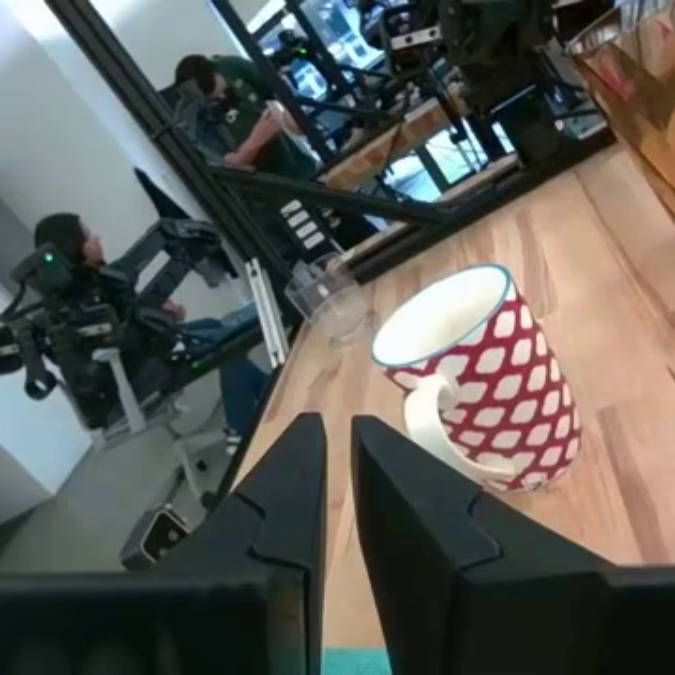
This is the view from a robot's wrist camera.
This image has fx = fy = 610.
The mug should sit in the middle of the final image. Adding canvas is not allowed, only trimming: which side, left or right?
Left.
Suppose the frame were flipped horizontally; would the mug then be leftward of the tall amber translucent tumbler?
No.
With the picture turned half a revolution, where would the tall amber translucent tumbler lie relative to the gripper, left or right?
Left.
